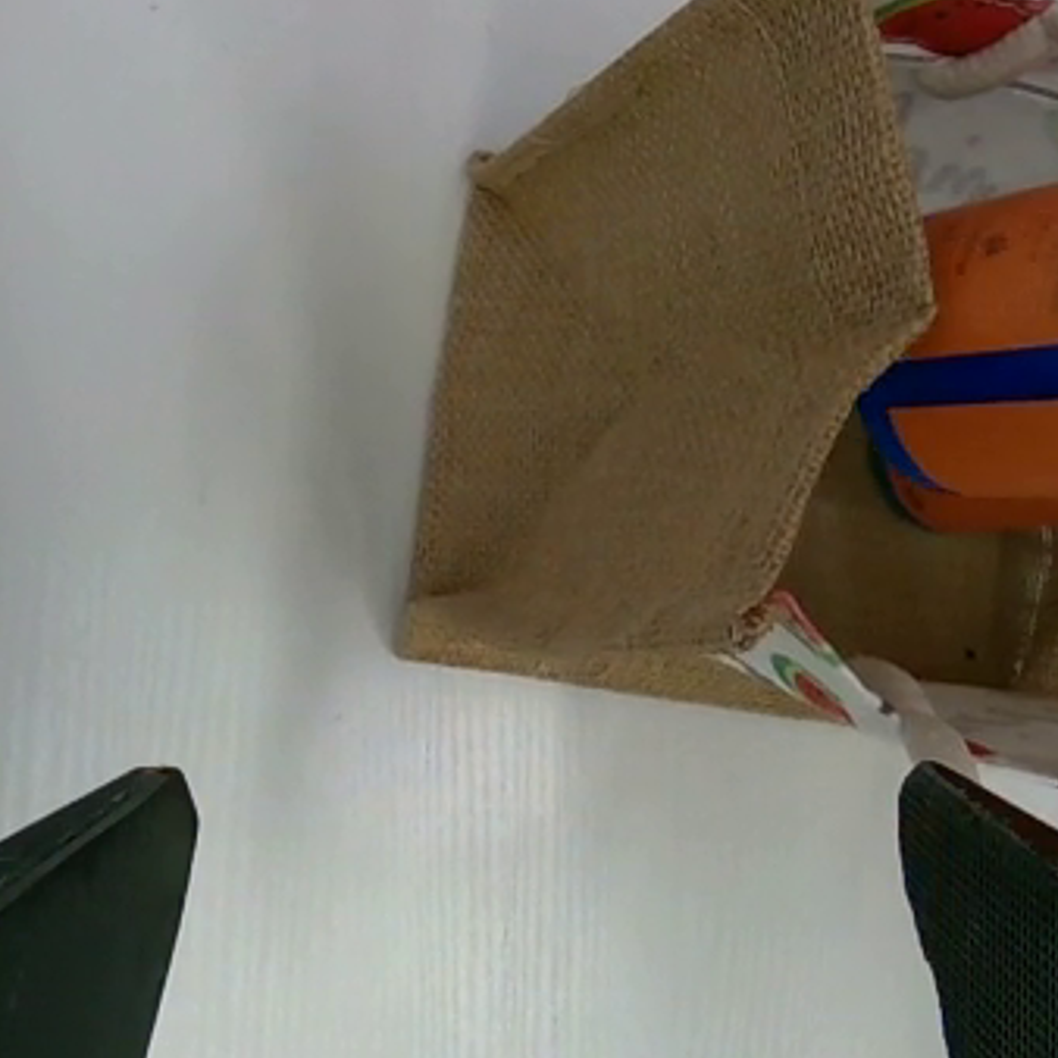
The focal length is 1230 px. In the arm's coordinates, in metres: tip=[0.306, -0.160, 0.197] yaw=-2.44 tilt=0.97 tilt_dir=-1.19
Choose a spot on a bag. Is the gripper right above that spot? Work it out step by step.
Bag: at (693, 261)
Where the gripper would land: (248, 736)
Gap right in the image ≈ 0.072 m
Gap up in the image ≈ 0.101 m
Image right, in the arm's axes = (cos(yaw), sin(yaw)) = (cos(-2.44), sin(-2.44)) = (-0.764, -0.645)
Image up, in the arm's axes = (-sin(yaw), cos(yaw)) = (0.645, -0.764)
Move = gap right × image right + gap up × image up = 0.072 × (-0.764, -0.645) + 0.101 × (0.645, -0.764) = (0.010, -0.124) m
New position = tip + move = (0.306, -0.160) + (0.010, -0.124) = (0.316, -0.284) m
Length of the move = √(0.010² + (-0.124)²) = 0.124 m
Lined up (within 0.02 m)? 0.124 ≥ 0.02, so no
